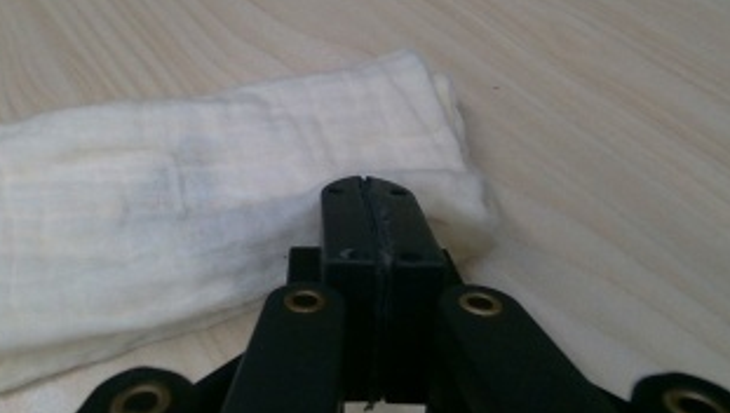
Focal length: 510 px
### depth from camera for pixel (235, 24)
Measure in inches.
7.3 in or so.

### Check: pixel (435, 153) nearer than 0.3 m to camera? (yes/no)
yes

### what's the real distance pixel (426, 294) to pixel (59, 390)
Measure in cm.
The distance is about 10.8 cm.

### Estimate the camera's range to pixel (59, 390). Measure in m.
About 0.127 m.

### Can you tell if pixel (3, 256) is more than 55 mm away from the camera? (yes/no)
yes

